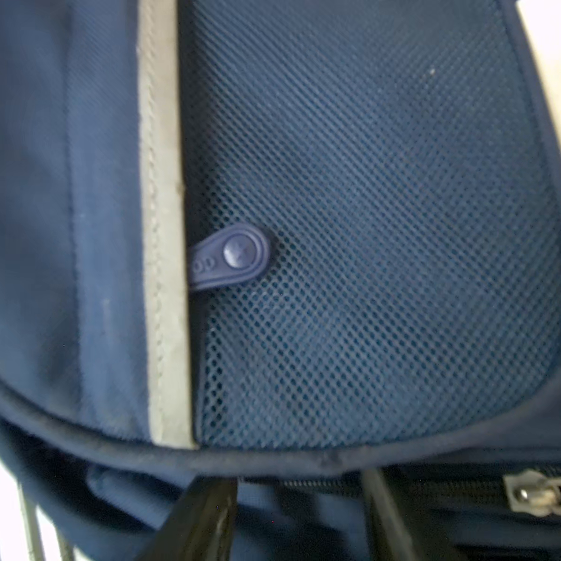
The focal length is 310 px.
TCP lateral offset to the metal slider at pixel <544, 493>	7.0 cm right
